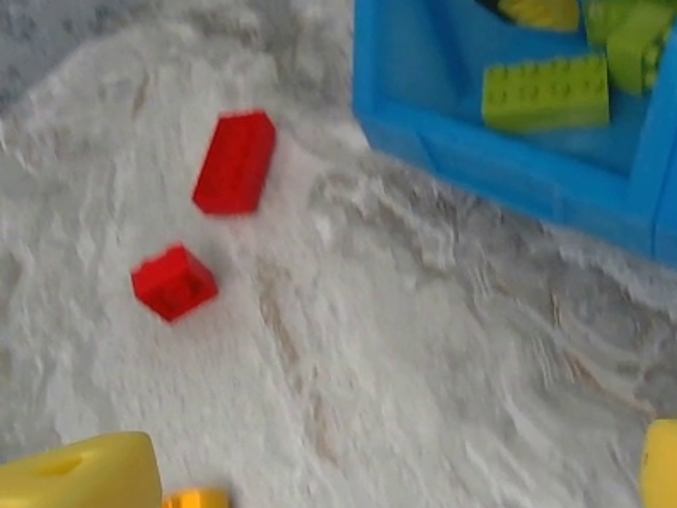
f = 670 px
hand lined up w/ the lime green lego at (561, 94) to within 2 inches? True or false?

false

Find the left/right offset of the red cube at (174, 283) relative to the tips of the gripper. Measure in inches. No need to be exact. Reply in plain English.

4 inches left, roughly.

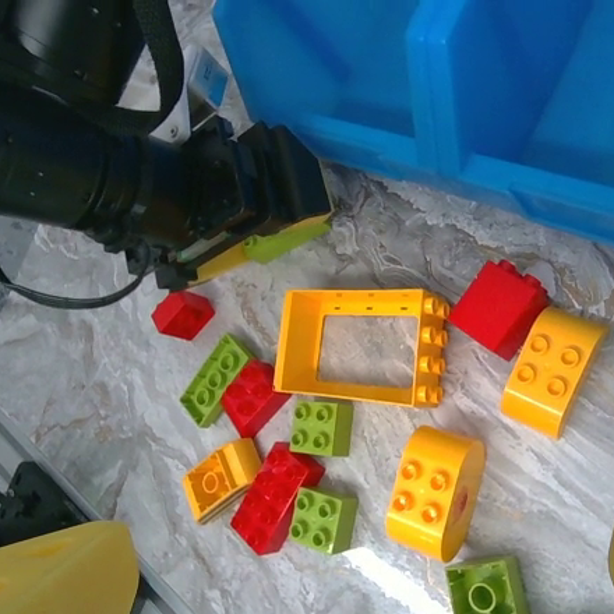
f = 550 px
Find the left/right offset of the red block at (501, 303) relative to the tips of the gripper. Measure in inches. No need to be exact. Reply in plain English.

3 inches right, roughly.

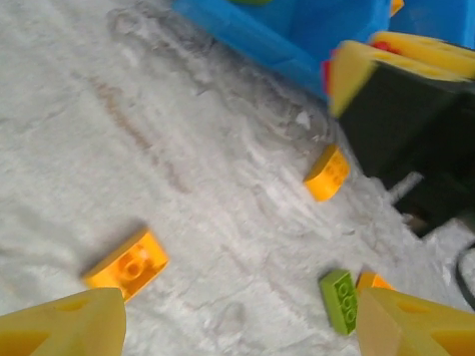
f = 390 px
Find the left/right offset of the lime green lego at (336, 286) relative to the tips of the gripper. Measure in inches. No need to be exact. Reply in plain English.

4 inches right, roughly.

